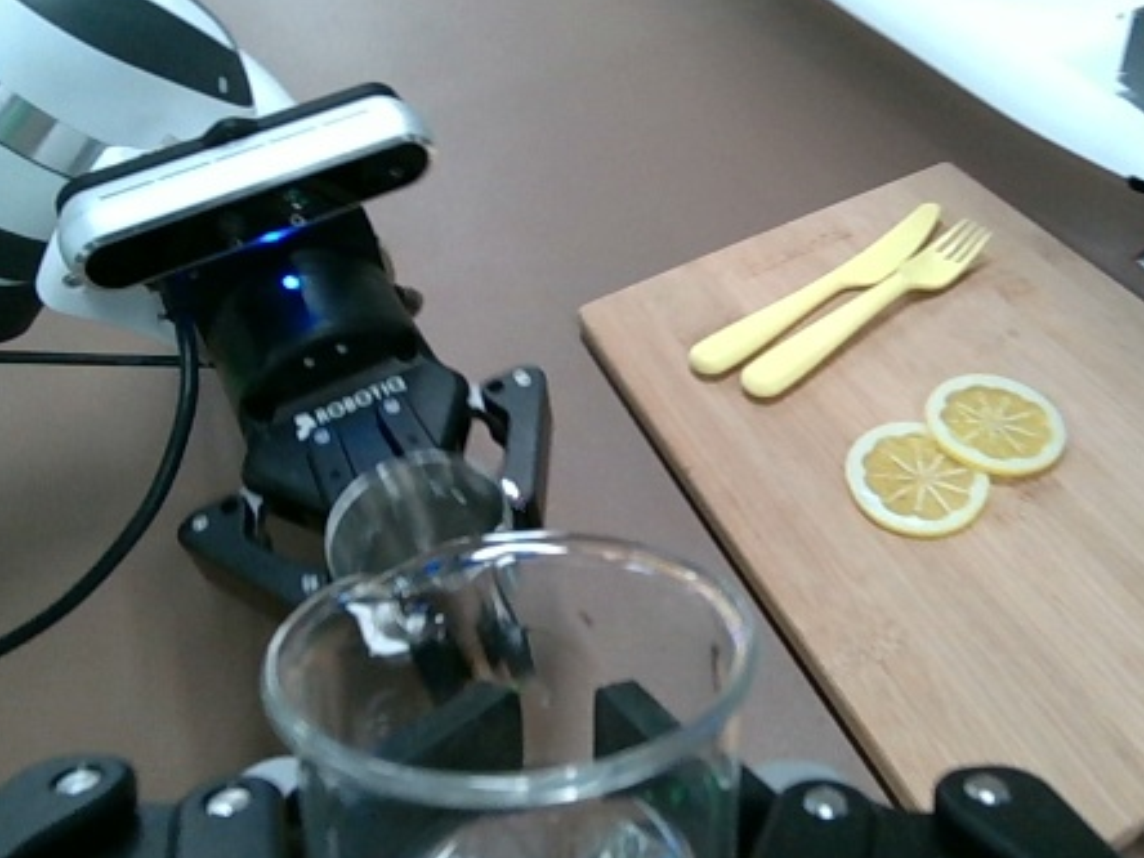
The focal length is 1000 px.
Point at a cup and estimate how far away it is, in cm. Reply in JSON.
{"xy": [506, 712], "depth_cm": 14.2}
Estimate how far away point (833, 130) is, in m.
0.644
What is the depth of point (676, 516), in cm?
44.2
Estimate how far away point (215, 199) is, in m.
0.275
